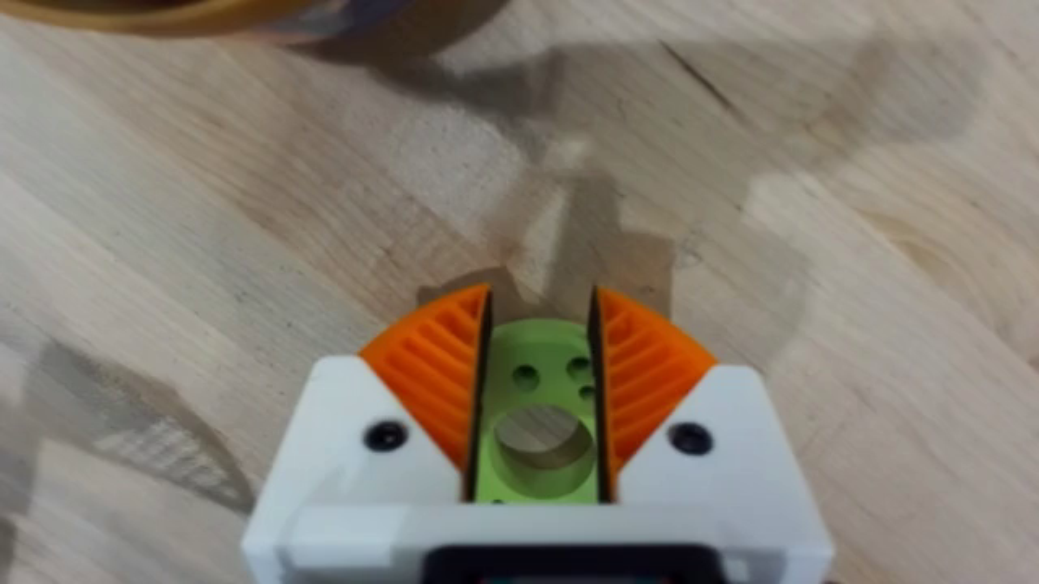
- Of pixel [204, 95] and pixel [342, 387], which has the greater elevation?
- pixel [342, 387]
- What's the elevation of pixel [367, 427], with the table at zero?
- 0.108 m
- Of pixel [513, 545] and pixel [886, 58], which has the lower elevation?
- pixel [886, 58]
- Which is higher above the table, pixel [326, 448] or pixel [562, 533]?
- pixel [562, 533]
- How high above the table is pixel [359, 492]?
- 0.125 m
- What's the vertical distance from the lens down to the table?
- 0.209 m
